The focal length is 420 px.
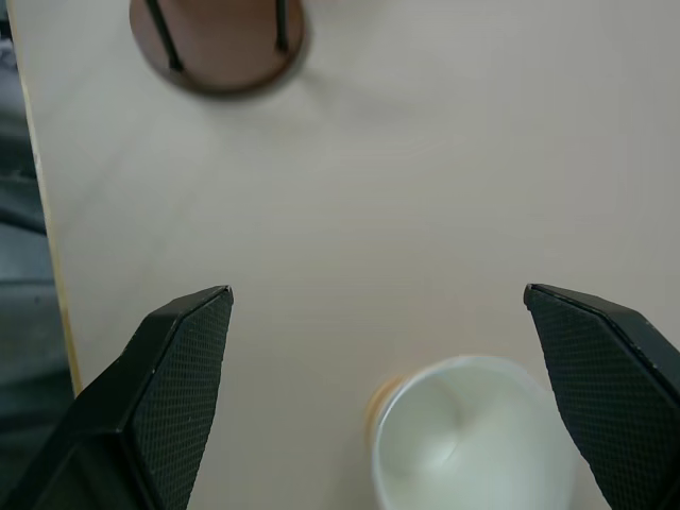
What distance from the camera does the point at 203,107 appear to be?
259 millimetres

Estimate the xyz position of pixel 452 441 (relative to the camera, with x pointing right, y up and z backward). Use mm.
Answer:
(63, -100, -228)

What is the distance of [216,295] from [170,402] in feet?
0.102

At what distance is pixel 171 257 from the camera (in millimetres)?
239

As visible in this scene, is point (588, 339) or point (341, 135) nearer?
point (588, 339)

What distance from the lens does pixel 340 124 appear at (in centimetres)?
27.1

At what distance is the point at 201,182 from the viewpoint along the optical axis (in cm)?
25.0

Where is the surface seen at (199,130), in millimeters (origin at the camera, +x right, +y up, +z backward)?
(-84, 79, -256)

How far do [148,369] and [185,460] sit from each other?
0.020 metres

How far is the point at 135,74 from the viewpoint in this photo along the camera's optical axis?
0.258 metres

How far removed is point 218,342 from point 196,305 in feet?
0.046

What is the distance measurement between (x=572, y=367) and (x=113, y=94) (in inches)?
11.00

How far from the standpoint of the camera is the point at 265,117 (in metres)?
0.264

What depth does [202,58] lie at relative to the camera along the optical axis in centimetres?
26.2

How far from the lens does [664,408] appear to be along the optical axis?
61 mm

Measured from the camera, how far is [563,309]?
8.8 cm

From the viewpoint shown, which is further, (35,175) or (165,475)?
(35,175)

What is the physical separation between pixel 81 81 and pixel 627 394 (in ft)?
1.002

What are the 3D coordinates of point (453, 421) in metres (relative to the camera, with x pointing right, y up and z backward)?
(0.064, -0.090, -0.231)

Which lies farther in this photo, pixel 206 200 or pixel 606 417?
pixel 206 200

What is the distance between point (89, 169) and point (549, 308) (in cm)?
25.2
